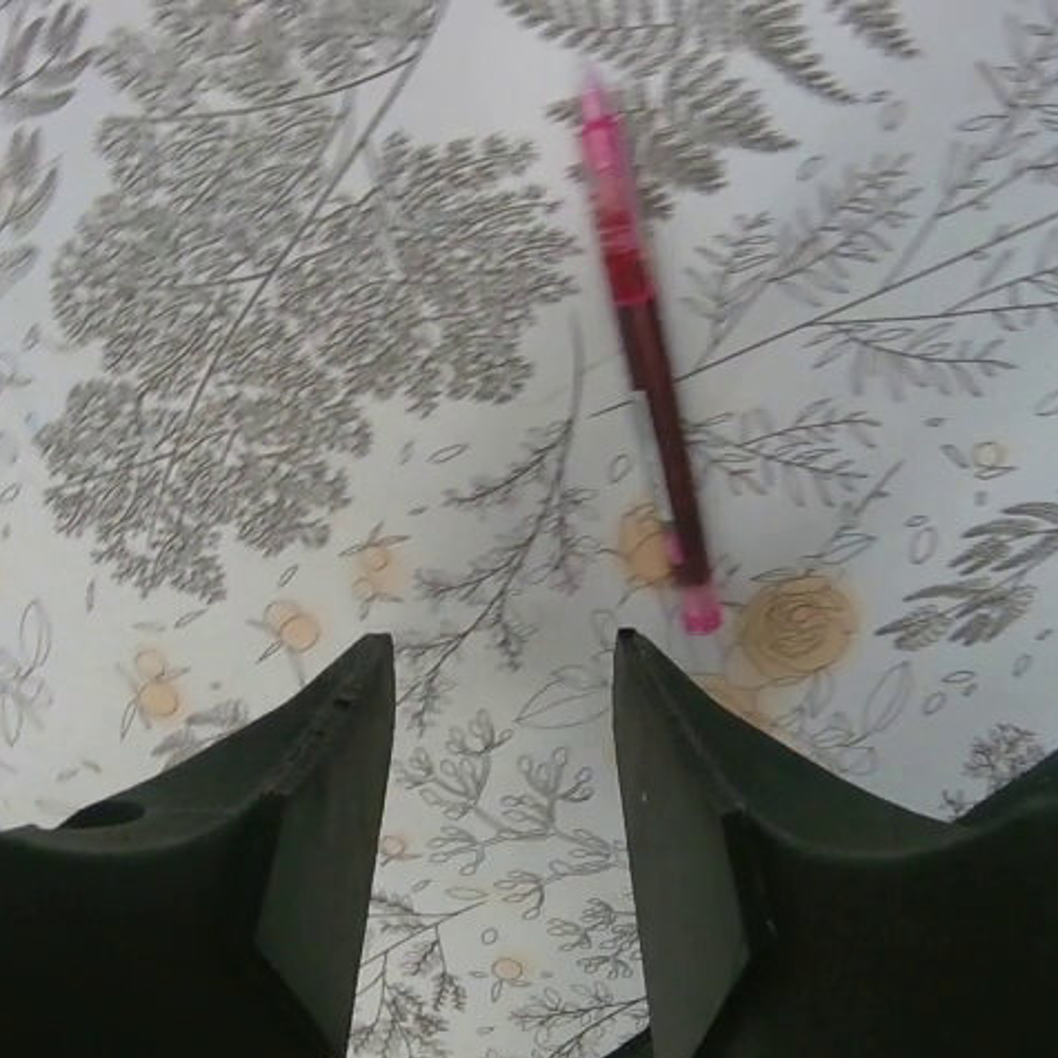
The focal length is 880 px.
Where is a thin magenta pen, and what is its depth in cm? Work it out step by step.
Pixel: (607, 161)
Edges: (588, 76), (702, 632)
Apparent size = √((702 - 588)² + (632 - 76)²) = 568 px
Physical size ≈ 11.9 cm
Distance from the camera = focal length × physical size / apparent size = 880 × 11.9 / 568 = 18.4 cm
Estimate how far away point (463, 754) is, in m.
0.23
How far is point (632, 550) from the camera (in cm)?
20.3
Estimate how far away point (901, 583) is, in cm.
19.9
